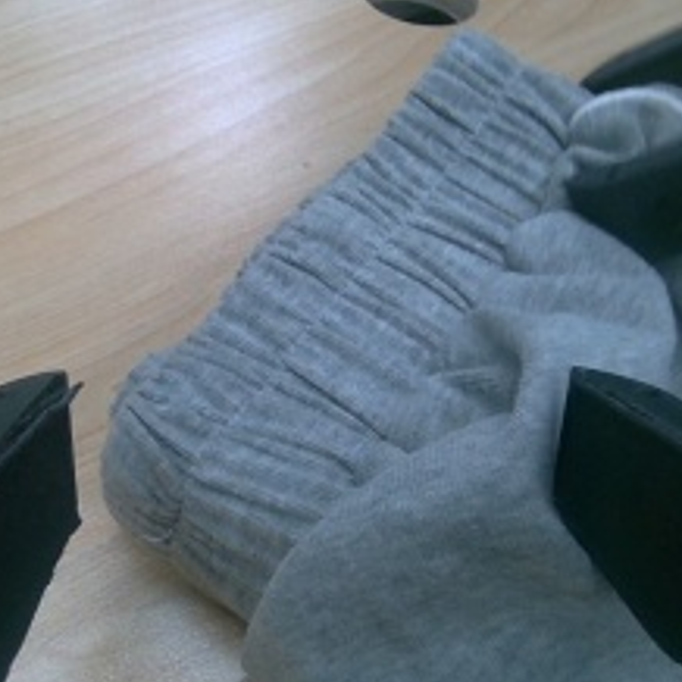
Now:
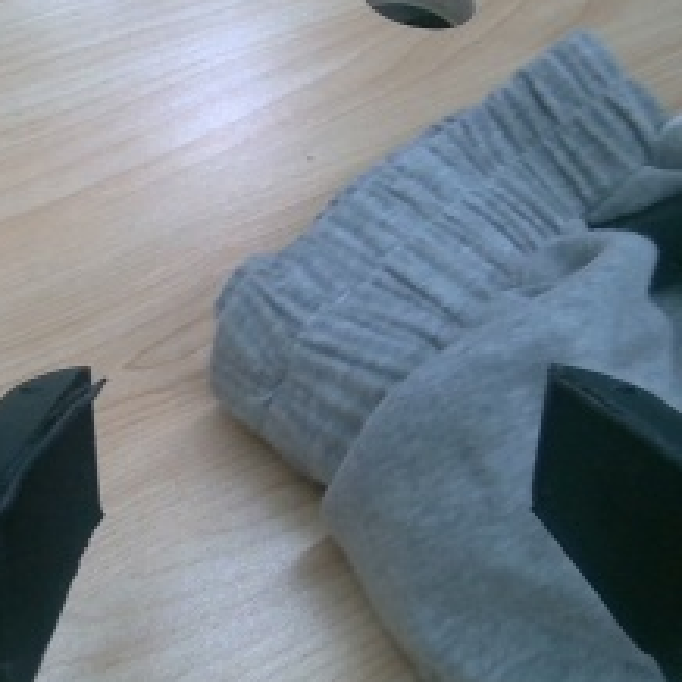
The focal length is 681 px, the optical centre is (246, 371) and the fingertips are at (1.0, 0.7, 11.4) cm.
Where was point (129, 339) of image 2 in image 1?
[119, 358]
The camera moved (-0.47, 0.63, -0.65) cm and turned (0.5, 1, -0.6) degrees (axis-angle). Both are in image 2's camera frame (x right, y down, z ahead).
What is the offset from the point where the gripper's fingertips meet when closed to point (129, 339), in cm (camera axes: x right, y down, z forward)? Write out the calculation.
Same point in image 1: (119, 358)
Lens distortion: small
Without the rotation = (119, 358) rotated by (-0.5, -1, 0.6) degrees = (107, 363)
Disparity in y = 363 - 339 = 24 px
Pixels from centre = 363 - 371 = -8 px
Depth = (focal length * move down - pixels from centre * move ahead) / disparity = (681 * 0.63 - (-8) * (-0.65)) / 24 = (429.03 - 5.2) / 24 = 423.83 / 24 = 17.7 cm
Right of the camera = (x - centre x) * depth / focal length = (129 - 246) * 17.7 / 681 = -3.0 cm
Down from the camera = (y - centre y) * depth / focal length = (339 - 371) * 17.7 / 681 = -0.8 cm
From the fingertips = (right, down, depth) - fingertips = (-3.0, -0.8, 17.7) - (1.0, 0.7, 11.4) = (-4.0, -1.5, 6.3) cm
Is that point where the fingertips would close? no
